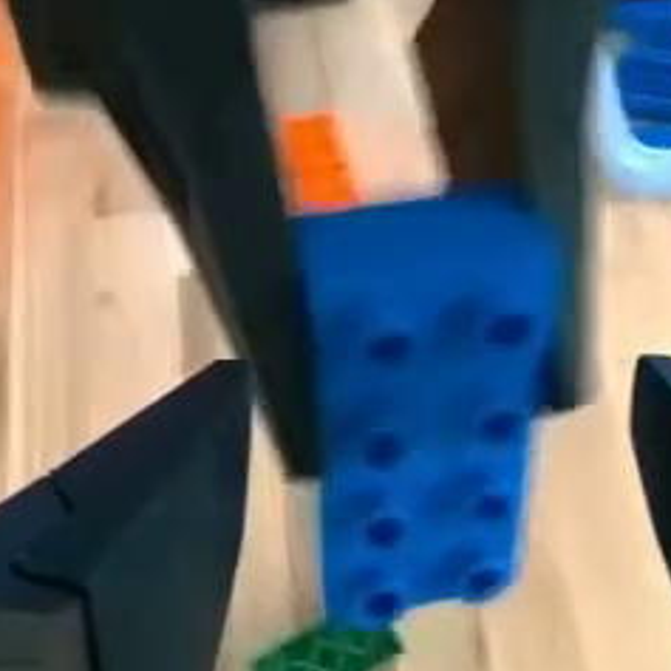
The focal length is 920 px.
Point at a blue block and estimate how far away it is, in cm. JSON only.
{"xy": [434, 276], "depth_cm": 11.3}
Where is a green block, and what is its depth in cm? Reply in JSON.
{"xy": [321, 661], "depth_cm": 40.5}
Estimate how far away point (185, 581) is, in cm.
8.0
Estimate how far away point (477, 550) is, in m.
0.14
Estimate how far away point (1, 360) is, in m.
0.47
